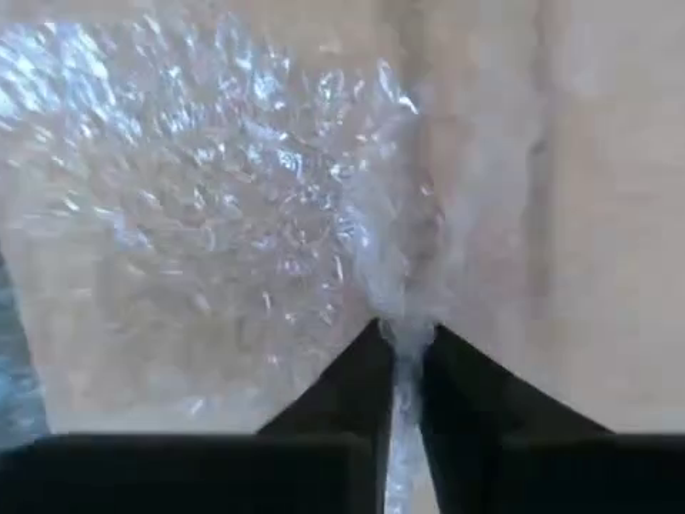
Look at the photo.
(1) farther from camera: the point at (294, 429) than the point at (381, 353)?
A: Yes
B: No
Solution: B
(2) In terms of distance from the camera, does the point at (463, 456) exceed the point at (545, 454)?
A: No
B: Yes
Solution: B
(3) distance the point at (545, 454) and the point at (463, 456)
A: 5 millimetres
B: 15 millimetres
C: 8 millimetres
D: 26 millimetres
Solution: D
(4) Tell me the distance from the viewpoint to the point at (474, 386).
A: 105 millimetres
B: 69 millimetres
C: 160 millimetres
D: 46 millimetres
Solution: B
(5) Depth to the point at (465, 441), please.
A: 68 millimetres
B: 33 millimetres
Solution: A
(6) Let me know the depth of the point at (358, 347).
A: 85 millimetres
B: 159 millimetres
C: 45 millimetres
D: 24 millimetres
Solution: A
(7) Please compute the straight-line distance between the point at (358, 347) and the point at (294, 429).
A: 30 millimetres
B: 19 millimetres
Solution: A
